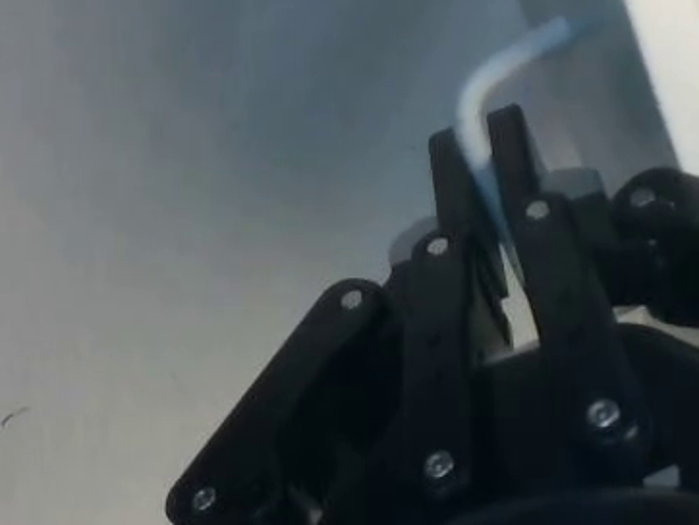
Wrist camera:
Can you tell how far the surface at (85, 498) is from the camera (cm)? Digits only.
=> 59.5
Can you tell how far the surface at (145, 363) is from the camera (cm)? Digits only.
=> 56.9
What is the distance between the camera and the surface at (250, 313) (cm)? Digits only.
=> 56.7
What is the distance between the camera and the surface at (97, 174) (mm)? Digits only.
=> 527
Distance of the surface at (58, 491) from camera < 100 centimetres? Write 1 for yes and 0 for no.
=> 1
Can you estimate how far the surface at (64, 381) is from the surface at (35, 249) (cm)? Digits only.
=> 7.0
